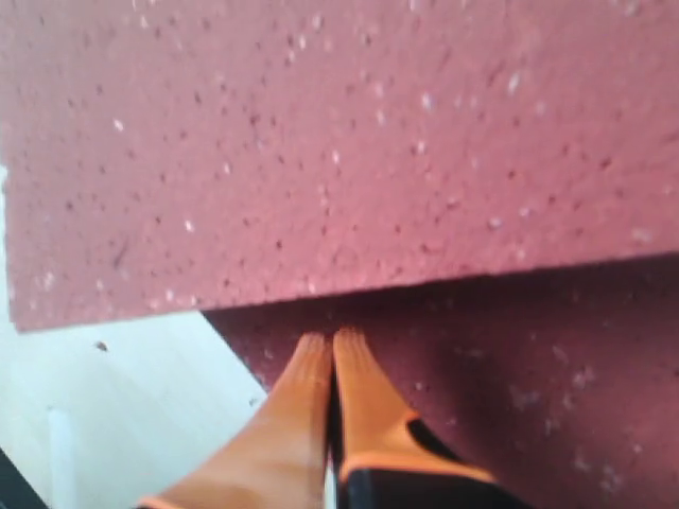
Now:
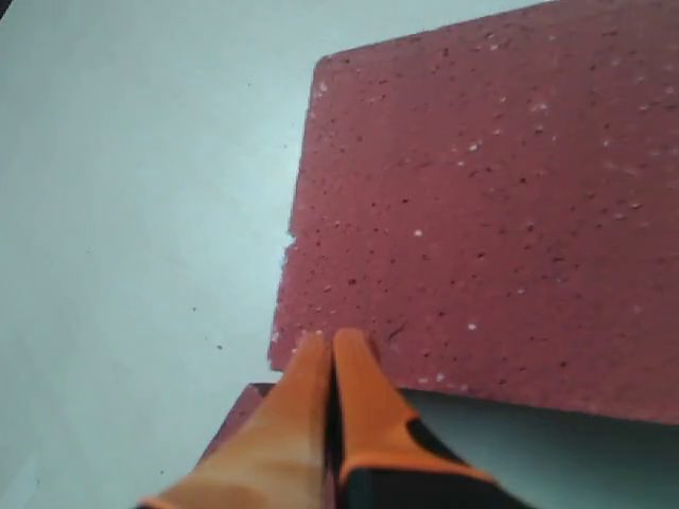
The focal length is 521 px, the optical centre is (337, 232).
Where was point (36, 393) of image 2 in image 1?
out of view
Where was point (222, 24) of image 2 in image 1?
out of view
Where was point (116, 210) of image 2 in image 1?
out of view
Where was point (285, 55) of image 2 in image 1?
out of view
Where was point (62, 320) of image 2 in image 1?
out of view
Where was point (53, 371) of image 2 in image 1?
out of view
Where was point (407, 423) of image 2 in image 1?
on the gripper
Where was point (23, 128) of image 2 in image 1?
out of view
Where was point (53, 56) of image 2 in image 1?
out of view
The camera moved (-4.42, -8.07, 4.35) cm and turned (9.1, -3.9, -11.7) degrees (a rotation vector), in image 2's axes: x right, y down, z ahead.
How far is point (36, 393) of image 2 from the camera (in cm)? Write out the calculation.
In image 1: out of view, so can't triangulate
Depth by eye ≈ 31.5 cm
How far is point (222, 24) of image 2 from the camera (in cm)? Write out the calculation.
In image 1: out of view, so can't triangulate
Depth by eye ≈ 32.3 cm
